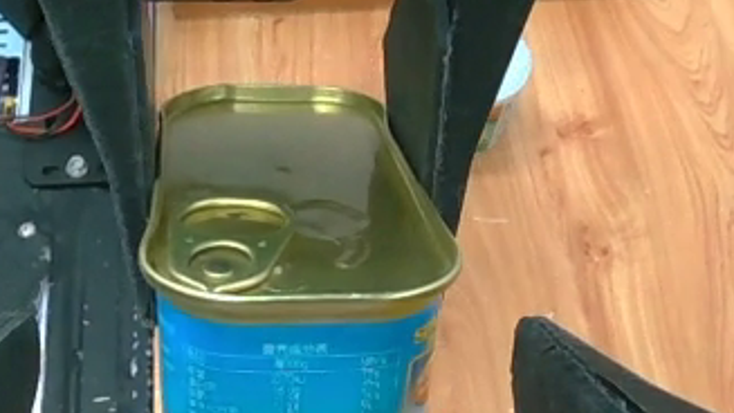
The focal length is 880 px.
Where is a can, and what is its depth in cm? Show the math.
Pixel: (299, 252)
Edges: (158, 300), (441, 300)
Size in pixels = 441 - 158 = 283 px
Real size ≈ 4.6 cm
Depth = focal length × real size / size in pixels = 880 × 4.6 / 283 = 14.3 cm
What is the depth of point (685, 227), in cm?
55.6
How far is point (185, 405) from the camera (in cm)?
14.8
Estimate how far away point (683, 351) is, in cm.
51.6
